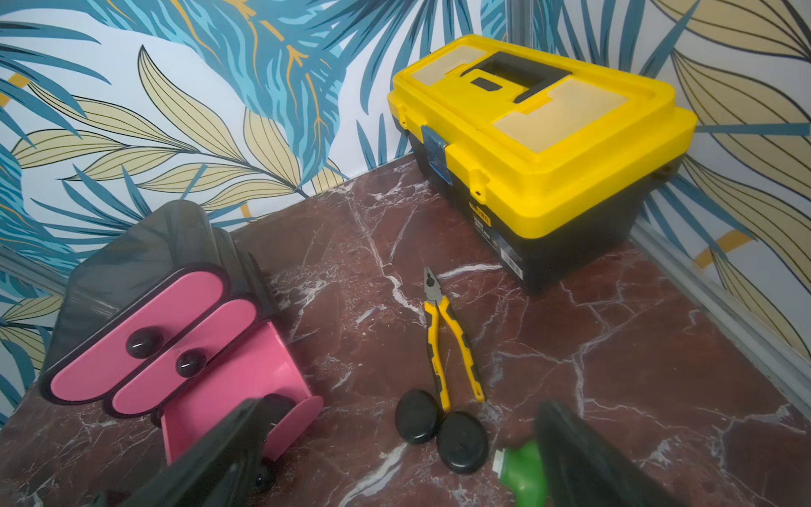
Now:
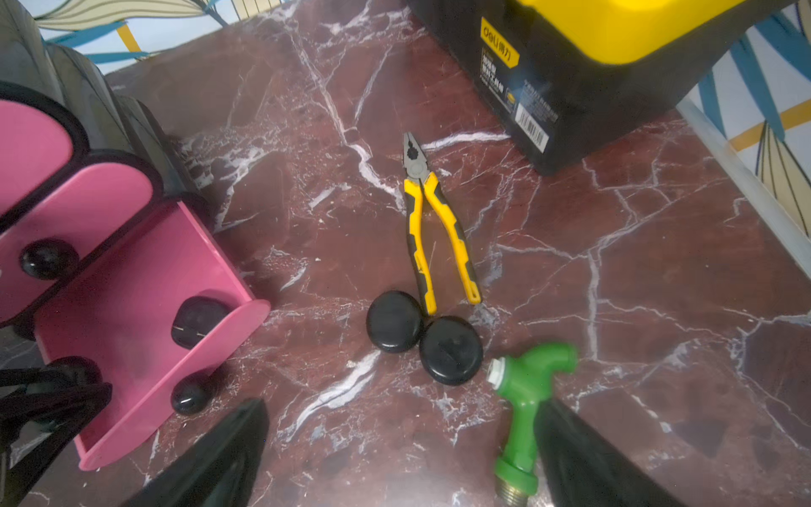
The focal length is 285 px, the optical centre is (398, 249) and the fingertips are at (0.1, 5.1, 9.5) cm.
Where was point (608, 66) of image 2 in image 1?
[530, 239]
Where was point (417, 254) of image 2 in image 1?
[434, 359]
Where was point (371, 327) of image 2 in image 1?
[398, 421]
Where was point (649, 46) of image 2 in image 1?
[551, 227]
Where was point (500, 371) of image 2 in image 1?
[500, 460]
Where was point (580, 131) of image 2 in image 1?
[541, 267]
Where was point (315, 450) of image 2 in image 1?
out of view
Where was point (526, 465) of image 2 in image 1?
out of view
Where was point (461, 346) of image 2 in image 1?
[469, 437]
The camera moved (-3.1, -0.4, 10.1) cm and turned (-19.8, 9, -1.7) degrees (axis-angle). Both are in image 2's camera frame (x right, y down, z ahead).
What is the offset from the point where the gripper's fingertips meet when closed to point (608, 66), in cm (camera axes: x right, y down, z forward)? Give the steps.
Same point in image 1: (530, 239)
Lens distortion: small
With the camera's turn undone = (530, 239) rotated by (19.8, -9, 1.7) degrees = (487, 142)
Disparity in x = 487 - 608 = -121 px
Pixels from centre = 487 - 398 = 89 px
Depth = (focal length * move right - pixels from centre * move ahead) / disparity = (285 * (-3.1) - 89 * 10.1) / (-121) = (-883.5 - 898.9) / (-121) = -1782.4 / (-121) = 14.7 cm
Right of the camera ≈ 10.9 cm
Down from the camera ≈ -8.8 cm
Offset = (right, down, depth) - fingertips = (10.9, -8.8, 14.7) - (0.1, 5.1, 9.5) = (10.8, -13.9, 5.2) cm
Between the fingers? no
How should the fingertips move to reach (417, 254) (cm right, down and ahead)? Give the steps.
Same point in image 1: (434, 359)
Lens distortion: small
With the camera's turn undone = (434, 359) rotated by (19.8, -9, 1.7) degrees = (386, 255)
Disparity in x = 386 - 417 = -31 px
Pixels from centre = 386 - 398 = -12 px
Depth = (focal length * move right - pixels from centre * move ahead) / disparity = (285 * (-3.1) - (-12) * 10.1) / (-31) = (-883.5 - (-121.2)) / (-31) = -762.3 / (-31) = 24.6 cm
Right of the camera = (x - centre x) * depth / focal length = (417 - 398) * 24.6 / 285 = 1.6 cm
Down from the camera = (y - centre y) * depth / focal length = (254 - 249) * 24.6 / 285 = 0.4 cm
Offset = (right, down, depth) - fingertips = (1.6, 0.4, 24.6) - (0.1, 5.1, 9.5) = (1.5, -4.7, 15.1) cm
Between the fingers? no
